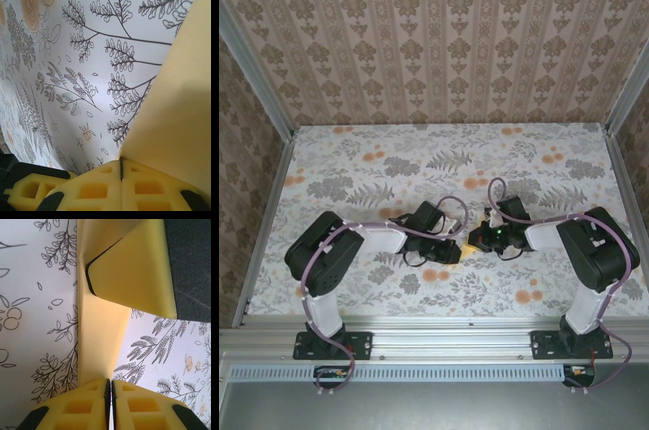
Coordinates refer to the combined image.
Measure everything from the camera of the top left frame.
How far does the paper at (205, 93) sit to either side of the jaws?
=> It's 2.3 cm to the right.
